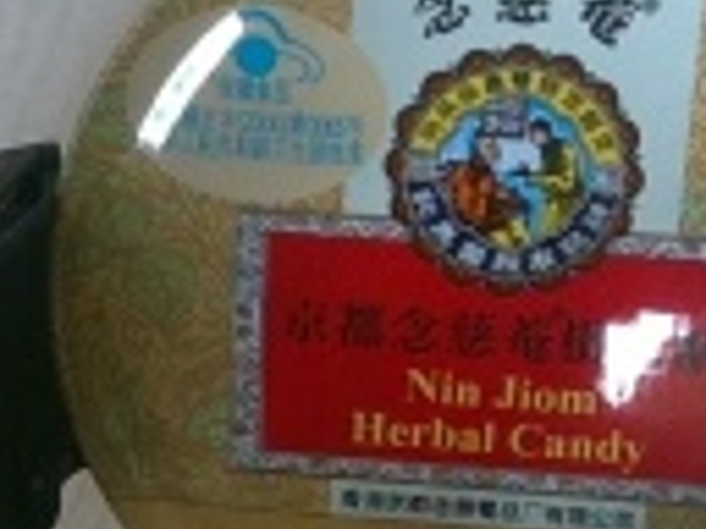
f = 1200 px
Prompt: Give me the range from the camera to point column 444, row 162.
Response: 8.3 cm

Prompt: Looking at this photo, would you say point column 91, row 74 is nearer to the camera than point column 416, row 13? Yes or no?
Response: No

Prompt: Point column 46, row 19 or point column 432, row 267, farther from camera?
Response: Point column 46, row 19

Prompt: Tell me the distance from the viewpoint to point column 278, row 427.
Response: 9.1 cm

